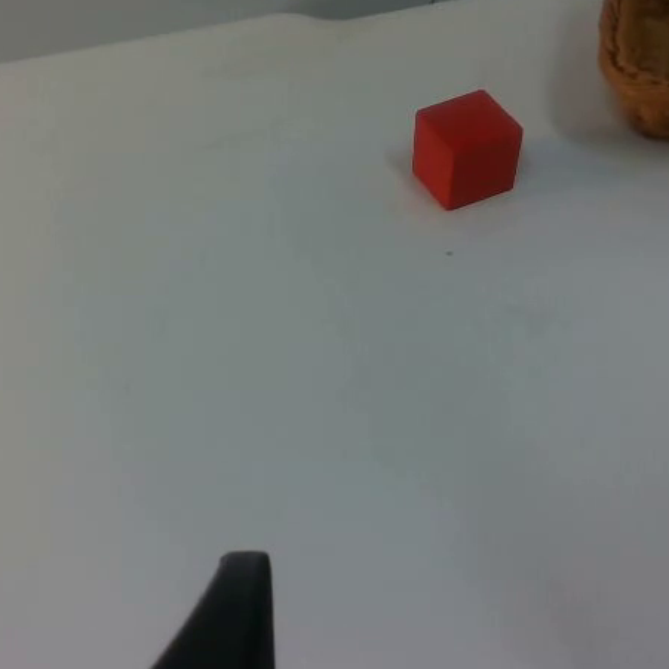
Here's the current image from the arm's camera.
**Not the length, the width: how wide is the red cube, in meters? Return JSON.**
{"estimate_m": 0.074}

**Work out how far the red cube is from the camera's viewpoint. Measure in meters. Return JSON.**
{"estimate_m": 0.548}

